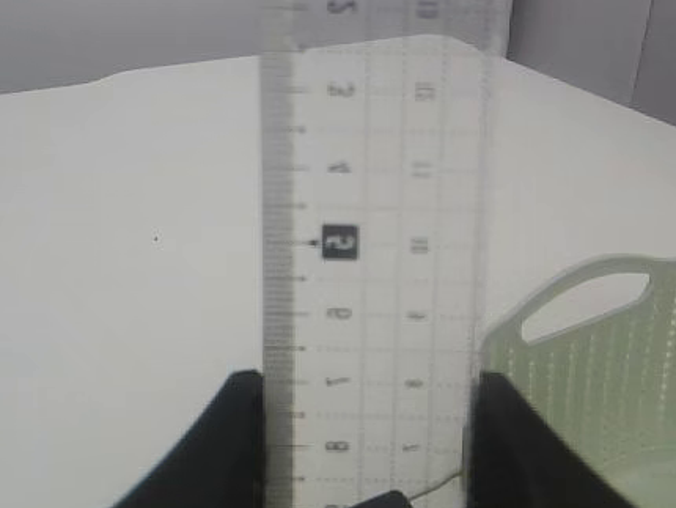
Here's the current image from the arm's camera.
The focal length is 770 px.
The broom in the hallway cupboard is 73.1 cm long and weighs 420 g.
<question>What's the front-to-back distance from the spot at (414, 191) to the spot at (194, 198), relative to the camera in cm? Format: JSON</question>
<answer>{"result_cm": 43.8}</answer>
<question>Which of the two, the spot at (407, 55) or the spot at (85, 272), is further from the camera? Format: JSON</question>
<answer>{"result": "spot at (85, 272)"}</answer>
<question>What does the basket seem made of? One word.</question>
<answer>Plastic</answer>
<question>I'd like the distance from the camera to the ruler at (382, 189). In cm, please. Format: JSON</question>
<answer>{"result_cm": 10.4}</answer>
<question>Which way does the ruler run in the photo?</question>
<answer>Vertically, top to bottom</answer>
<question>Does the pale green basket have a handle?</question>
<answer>Yes, it does.</answer>
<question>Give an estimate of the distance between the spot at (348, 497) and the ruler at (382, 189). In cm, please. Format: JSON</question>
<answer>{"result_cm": 4.7}</answer>
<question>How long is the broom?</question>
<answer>The broom is 73.1 cm long.</answer>
